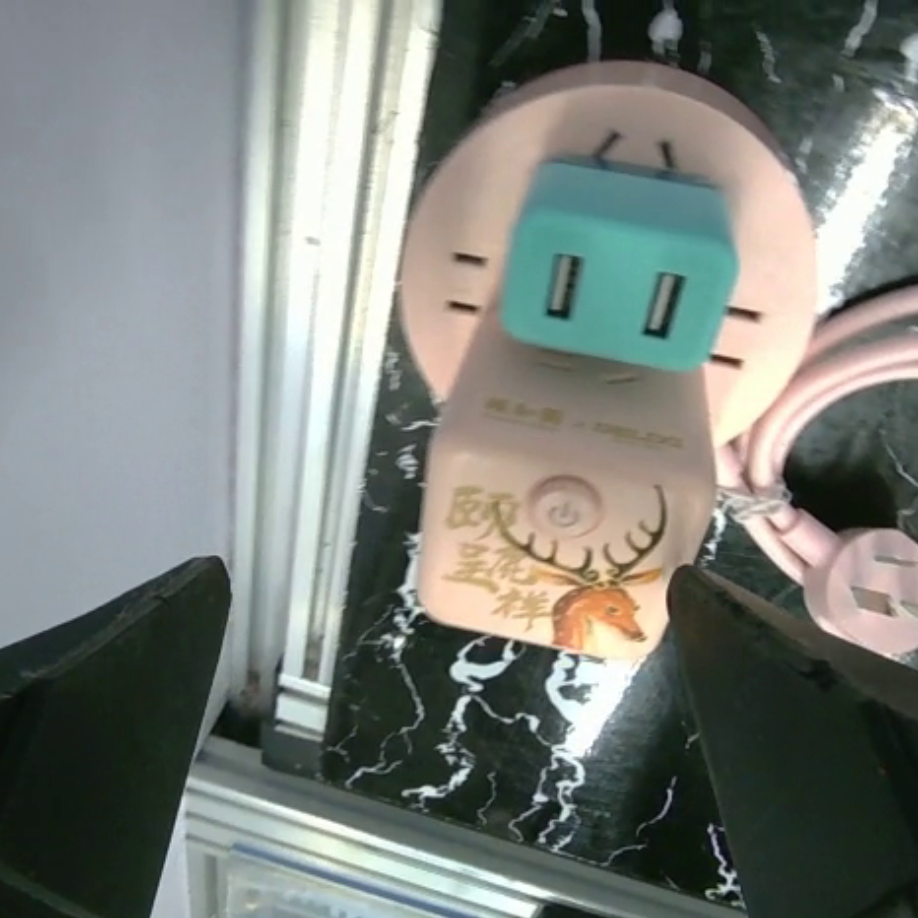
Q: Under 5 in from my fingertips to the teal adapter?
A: Yes.
